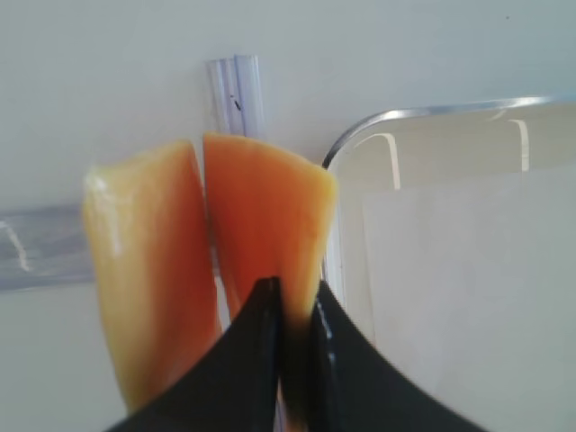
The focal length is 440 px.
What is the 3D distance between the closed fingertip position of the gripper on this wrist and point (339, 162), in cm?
7.5

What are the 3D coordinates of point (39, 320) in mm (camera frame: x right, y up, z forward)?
(-110, -55, 196)

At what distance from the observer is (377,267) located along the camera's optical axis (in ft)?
0.637

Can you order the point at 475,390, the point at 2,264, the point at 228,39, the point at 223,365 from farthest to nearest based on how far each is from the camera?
the point at 475,390
the point at 2,264
the point at 228,39
the point at 223,365

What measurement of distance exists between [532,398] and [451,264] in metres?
0.085

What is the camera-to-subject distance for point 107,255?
0.083 meters

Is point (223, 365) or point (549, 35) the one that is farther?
point (549, 35)

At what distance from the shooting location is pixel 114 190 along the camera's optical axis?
8.5 centimetres

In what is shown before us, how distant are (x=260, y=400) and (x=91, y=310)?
156mm

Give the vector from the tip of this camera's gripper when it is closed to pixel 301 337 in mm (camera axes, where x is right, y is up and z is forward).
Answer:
(2, -3, -23)

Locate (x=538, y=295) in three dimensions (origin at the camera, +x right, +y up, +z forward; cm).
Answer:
(11.2, -4.4, 20.0)

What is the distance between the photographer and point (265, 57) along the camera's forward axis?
0.550ft

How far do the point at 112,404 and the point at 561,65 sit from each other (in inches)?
9.54

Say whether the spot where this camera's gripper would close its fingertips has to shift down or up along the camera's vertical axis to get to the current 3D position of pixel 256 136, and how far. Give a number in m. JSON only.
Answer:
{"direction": "up", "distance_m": 0.052}

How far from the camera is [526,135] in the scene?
0.589ft

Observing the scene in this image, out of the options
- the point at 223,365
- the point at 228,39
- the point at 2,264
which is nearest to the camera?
the point at 223,365

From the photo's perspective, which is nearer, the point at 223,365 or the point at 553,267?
the point at 223,365

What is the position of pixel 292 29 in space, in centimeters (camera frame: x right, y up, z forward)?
(0.1, 6.2, 16.5)

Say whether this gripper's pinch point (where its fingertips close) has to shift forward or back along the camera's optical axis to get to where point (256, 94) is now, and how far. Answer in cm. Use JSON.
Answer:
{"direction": "forward", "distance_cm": 4.9}

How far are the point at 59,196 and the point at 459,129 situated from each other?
6.45 inches

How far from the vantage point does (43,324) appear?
0.197 meters

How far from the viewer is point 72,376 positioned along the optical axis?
20.5 centimetres

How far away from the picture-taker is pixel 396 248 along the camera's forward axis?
7.57 inches

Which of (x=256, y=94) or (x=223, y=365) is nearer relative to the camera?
(x=223, y=365)

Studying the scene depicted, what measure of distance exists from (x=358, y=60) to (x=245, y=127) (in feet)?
0.166

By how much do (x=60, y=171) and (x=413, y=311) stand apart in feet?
0.531

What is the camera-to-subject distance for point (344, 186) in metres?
0.184
